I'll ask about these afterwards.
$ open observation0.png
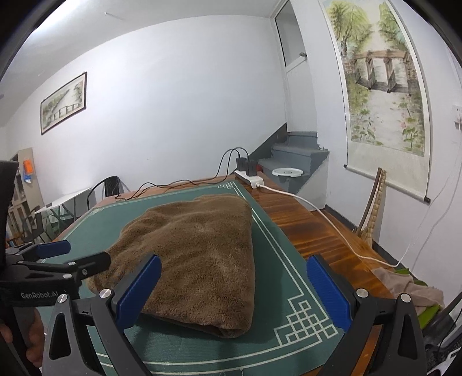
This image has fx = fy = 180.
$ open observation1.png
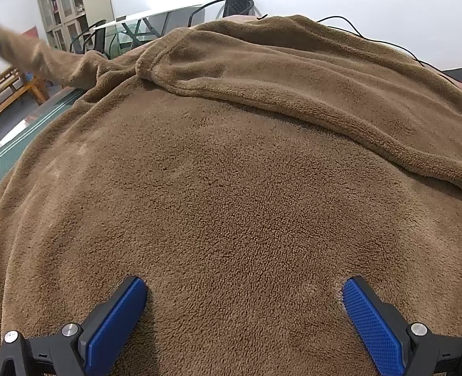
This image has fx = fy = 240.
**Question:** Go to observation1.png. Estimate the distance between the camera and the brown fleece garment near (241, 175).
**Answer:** about 15.2 centimetres

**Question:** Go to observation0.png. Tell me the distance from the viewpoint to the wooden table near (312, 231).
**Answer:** about 39.5 centimetres

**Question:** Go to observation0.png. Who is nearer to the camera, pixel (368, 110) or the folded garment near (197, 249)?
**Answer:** the folded garment near (197, 249)

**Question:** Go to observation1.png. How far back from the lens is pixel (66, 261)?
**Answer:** about 11.9 centimetres

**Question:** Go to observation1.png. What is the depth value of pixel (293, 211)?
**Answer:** about 13.2 centimetres

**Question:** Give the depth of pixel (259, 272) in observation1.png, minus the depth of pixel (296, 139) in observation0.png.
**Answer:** -198.5 centimetres

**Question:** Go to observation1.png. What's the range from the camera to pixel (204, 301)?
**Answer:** about 10.4 centimetres

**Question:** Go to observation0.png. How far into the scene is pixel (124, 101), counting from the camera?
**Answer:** about 173.0 centimetres

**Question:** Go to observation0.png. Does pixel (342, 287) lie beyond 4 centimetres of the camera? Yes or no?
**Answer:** yes

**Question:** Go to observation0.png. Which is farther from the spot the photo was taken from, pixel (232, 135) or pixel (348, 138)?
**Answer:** pixel (232, 135)

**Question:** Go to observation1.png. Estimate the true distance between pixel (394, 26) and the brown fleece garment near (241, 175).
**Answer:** about 200.5 centimetres

